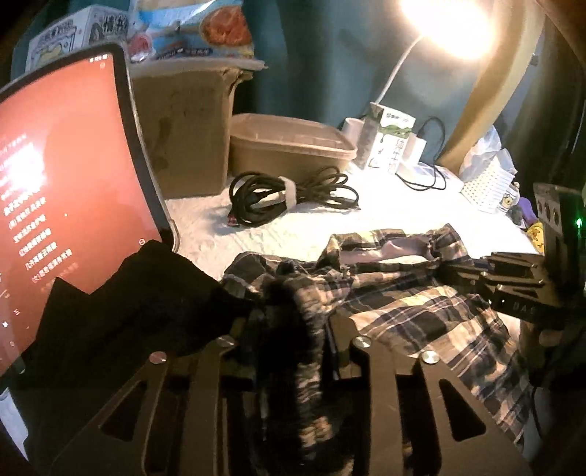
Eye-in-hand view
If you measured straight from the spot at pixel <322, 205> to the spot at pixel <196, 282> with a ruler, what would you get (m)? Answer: 0.174 metres.
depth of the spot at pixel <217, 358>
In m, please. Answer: 0.065 metres.
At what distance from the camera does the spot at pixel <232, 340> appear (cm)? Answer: 7.3 centimetres.
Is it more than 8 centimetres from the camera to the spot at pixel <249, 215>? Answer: Yes.
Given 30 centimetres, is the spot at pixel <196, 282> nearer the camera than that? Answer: Yes.
